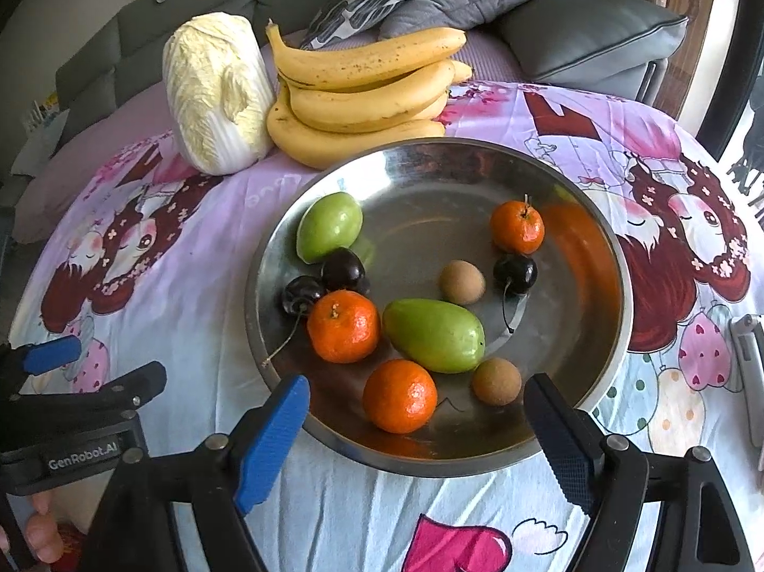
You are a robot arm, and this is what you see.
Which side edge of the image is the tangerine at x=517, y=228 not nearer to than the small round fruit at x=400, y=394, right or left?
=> left
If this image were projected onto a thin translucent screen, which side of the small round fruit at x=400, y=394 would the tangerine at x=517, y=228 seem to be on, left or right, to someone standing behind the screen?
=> left
